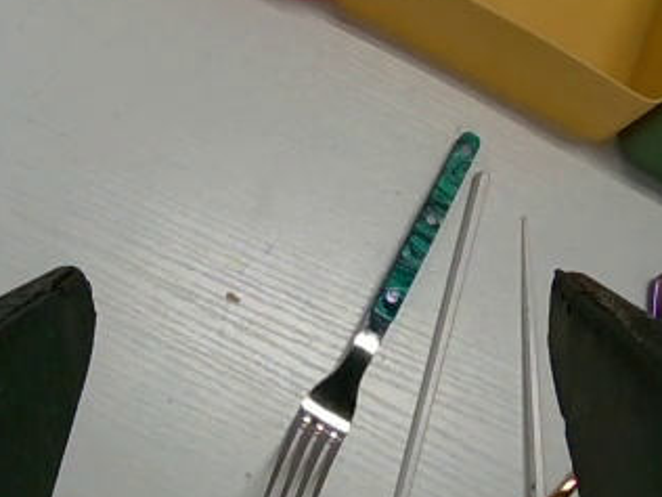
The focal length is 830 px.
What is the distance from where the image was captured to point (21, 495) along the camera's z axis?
121 mm

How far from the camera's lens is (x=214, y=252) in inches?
15.45

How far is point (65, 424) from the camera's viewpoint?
13.9 centimetres

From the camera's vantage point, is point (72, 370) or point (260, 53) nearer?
point (72, 370)

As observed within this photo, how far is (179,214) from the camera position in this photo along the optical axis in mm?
394

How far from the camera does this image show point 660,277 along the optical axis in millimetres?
441

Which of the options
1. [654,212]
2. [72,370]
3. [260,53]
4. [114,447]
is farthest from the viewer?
[654,212]

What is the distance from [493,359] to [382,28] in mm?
185

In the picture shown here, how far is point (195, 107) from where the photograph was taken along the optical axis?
410mm

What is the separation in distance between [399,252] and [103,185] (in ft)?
0.477

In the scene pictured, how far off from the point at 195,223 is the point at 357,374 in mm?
104

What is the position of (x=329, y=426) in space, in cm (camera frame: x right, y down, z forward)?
(0.0, 8.1, 38.0)

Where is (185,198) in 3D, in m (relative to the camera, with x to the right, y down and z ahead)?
(-0.070, -0.024, 0.396)

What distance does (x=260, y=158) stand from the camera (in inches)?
16.16

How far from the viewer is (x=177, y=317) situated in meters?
0.381

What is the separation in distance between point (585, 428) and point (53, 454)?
0.083m

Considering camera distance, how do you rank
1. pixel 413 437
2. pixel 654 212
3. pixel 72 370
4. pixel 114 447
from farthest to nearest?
pixel 654 212 > pixel 413 437 > pixel 114 447 > pixel 72 370

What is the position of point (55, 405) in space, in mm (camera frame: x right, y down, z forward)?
(-44, 25, 133)

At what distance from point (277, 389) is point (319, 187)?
101 mm

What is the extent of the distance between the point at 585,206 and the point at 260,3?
0.680 ft

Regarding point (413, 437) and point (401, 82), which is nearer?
point (413, 437)

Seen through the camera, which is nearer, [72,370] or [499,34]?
[72,370]

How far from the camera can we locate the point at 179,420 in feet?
1.211
